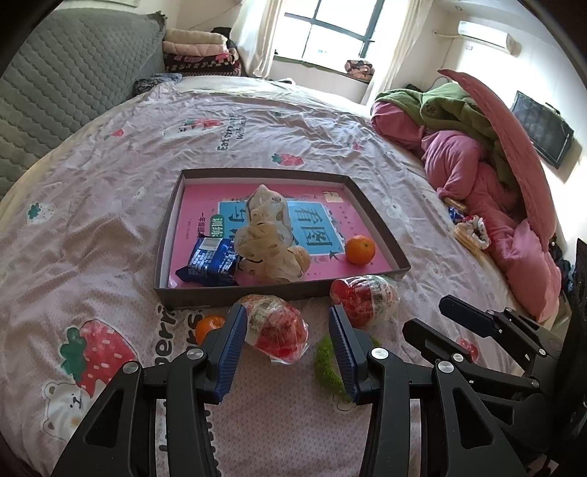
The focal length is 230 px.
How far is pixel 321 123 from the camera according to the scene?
2.243 ft

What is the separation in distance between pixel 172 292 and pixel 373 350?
179mm

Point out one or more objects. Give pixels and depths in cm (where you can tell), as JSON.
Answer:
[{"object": "green fuzzy ring", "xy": [327, 361]}, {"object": "bedsheet", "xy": [92, 220]}, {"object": "scrunchie", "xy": [470, 231], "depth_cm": 46.0}, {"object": "shallow brown box", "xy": [279, 292]}, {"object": "beige cloth toy", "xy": [268, 239], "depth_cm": 20.0}, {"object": "orange", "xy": [360, 250], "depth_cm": 27.4}]

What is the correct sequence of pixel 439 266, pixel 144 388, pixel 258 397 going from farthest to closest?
pixel 439 266 > pixel 258 397 > pixel 144 388

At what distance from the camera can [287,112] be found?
69.2cm

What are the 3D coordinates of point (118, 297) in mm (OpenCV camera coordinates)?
(-183, 48, 188)

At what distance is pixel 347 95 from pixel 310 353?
3182 mm

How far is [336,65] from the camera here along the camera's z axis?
6.818ft

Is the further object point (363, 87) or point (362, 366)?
point (363, 87)

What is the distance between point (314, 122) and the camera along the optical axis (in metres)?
0.671

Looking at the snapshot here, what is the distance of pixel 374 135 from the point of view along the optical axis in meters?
0.729

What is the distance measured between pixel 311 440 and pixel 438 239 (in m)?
0.430

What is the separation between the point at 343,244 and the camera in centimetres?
31.7

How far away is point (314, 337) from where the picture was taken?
0.216 m

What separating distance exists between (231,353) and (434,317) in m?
0.284

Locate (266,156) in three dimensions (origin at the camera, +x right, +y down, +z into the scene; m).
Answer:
(-0.051, -0.207, 0.458)

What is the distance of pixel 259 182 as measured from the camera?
377 mm

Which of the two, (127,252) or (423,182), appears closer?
(127,252)
